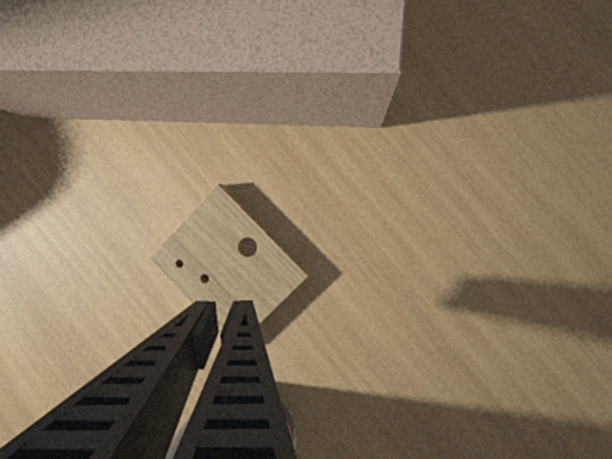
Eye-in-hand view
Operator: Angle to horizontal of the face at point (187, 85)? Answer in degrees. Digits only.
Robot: 90
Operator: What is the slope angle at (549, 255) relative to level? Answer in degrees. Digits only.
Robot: 0
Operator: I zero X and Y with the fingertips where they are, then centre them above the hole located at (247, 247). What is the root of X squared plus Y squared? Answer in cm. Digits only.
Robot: 2
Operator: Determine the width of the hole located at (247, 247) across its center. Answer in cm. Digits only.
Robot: 1
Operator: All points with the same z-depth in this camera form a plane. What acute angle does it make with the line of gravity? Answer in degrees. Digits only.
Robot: 82
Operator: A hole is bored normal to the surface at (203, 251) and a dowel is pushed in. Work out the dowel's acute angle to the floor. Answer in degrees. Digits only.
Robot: 90
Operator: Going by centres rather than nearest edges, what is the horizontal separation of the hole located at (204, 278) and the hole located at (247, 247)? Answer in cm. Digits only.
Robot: 3
